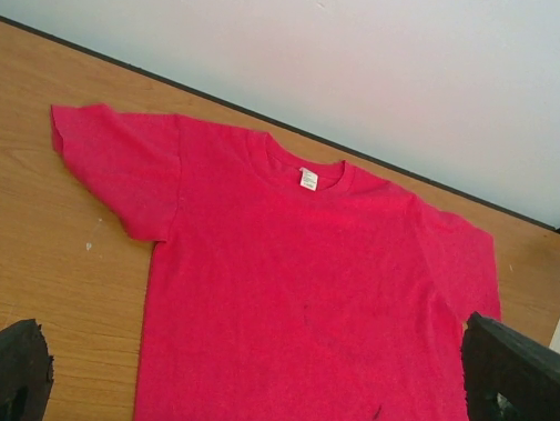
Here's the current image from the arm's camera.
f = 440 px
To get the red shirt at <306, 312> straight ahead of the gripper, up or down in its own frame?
Down.
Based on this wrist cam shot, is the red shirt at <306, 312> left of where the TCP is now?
No
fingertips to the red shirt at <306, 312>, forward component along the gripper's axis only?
Approx. 334 millimeters.
